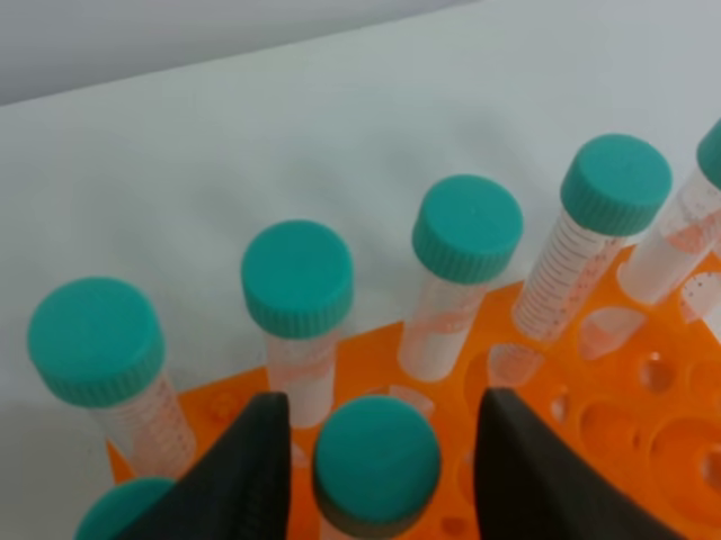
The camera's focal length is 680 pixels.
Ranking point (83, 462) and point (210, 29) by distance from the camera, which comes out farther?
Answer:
point (210, 29)
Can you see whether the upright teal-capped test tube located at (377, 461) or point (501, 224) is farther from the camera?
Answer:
point (501, 224)
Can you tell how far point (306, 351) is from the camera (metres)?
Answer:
0.129 m
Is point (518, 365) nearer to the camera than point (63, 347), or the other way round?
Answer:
point (63, 347)
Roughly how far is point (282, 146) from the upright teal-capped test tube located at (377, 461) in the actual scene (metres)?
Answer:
0.211 m
